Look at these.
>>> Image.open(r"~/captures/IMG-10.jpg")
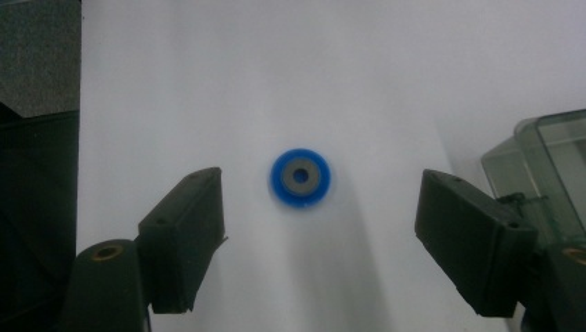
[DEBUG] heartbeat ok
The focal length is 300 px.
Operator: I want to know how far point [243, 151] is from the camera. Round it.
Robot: 16 cm
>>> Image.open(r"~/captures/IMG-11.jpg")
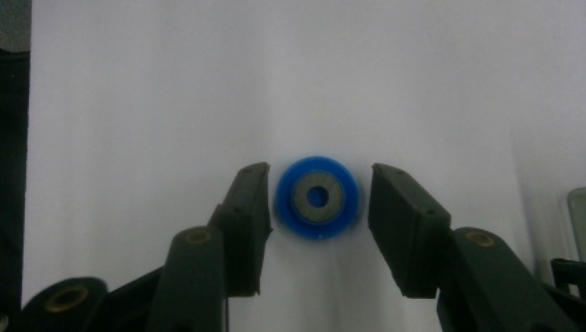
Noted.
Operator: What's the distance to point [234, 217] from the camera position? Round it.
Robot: 7 cm
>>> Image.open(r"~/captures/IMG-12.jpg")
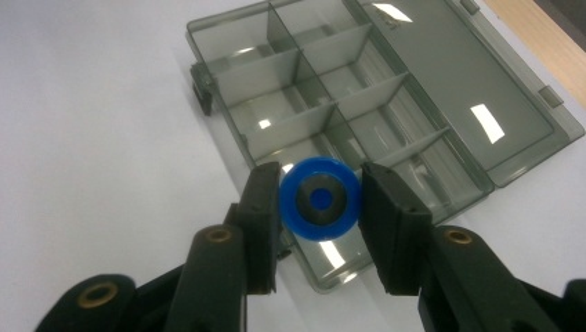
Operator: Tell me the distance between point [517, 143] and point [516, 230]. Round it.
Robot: 7 cm
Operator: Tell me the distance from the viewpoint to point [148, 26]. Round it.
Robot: 25 cm
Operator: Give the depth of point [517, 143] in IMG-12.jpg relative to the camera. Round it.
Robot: 25 cm
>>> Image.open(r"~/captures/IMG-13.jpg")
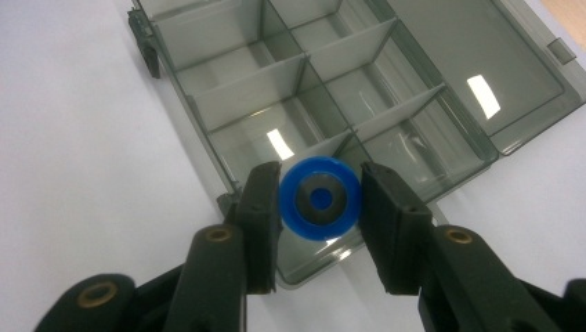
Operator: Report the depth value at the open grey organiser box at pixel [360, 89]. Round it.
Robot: 20 cm
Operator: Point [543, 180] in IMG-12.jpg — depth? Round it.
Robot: 24 cm
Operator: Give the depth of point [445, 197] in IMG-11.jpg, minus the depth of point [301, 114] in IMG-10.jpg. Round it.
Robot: -5 cm
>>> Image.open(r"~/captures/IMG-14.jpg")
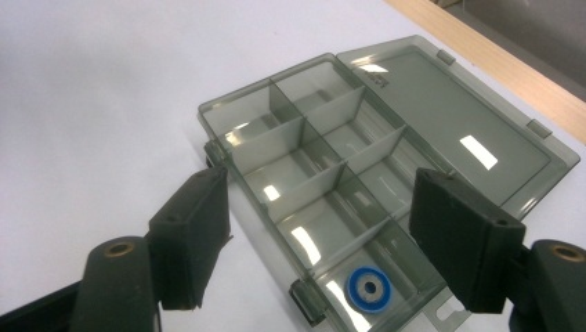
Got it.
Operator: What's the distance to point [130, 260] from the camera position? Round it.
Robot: 6 cm
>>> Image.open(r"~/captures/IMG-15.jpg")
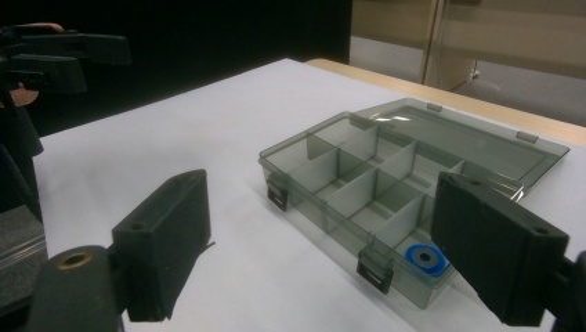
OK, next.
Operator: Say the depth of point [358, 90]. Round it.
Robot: 51 cm
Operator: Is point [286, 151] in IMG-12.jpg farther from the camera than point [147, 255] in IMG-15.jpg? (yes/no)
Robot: yes
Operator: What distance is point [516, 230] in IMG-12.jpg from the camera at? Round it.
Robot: 22 cm
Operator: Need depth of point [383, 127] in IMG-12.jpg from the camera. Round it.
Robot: 24 cm
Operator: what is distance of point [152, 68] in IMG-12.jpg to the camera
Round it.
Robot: 24 cm
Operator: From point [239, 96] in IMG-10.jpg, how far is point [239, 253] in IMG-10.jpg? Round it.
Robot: 8 cm
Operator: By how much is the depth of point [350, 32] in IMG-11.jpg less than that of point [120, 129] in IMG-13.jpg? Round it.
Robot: 5 cm
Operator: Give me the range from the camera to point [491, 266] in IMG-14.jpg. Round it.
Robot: 7 cm
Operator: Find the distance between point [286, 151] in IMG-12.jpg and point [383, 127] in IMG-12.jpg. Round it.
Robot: 8 cm
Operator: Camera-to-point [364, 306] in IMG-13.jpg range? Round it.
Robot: 16 cm
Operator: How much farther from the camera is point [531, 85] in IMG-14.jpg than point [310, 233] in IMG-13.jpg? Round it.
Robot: 27 cm
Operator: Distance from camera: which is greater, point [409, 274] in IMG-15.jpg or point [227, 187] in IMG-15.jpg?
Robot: point [227, 187] in IMG-15.jpg
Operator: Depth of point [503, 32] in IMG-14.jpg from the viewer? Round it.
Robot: 161 cm
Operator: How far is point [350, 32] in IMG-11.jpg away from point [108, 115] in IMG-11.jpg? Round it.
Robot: 10 cm
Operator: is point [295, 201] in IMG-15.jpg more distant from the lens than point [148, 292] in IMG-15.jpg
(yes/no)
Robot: yes
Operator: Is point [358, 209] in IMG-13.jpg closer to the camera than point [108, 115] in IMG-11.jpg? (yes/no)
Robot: yes
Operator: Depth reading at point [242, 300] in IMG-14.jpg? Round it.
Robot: 19 cm
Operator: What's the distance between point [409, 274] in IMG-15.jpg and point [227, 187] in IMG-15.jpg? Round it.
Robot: 21 cm
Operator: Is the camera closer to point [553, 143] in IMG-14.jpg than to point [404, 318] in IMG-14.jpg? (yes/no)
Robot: no
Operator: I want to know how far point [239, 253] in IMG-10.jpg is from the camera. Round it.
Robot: 14 cm
